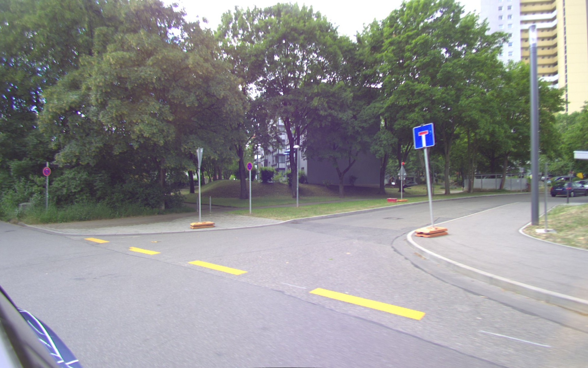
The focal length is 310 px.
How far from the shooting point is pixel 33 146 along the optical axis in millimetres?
17353

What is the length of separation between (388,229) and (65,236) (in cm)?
1089

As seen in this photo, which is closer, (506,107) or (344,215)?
(344,215)

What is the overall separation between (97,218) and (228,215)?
6.74 meters

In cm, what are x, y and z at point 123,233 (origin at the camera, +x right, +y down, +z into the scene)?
(-575, 169, 1058)

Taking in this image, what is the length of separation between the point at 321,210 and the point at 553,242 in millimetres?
12137

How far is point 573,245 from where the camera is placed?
6.09 metres

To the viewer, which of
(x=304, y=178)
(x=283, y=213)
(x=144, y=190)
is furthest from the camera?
(x=304, y=178)

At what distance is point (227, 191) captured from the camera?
3847cm

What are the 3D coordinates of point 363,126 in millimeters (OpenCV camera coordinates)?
(7758, -5695, 31805)

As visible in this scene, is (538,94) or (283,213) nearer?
(538,94)

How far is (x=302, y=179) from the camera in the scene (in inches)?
1710

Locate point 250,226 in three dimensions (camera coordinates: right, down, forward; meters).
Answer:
(-1.52, 1.66, 12.02)

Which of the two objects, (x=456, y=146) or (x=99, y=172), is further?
(x=456, y=146)

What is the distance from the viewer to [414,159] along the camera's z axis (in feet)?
208

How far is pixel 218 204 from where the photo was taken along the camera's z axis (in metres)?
25.5

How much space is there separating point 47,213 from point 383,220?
15685mm

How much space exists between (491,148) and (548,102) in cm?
937

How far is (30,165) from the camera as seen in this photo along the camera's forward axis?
57.0ft

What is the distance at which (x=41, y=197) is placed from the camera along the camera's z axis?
17024 mm

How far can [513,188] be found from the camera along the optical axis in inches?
1494

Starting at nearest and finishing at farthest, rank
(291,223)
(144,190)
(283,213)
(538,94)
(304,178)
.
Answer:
(538,94), (291,223), (283,213), (144,190), (304,178)

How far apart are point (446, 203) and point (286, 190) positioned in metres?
20.9
